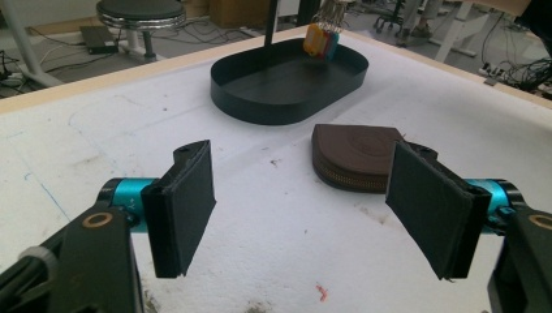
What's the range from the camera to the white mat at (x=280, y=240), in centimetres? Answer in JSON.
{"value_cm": 22.7}
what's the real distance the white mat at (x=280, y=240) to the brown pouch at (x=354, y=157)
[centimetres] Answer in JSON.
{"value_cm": 11.0}
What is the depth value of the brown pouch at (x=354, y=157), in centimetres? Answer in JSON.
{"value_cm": 27.5}
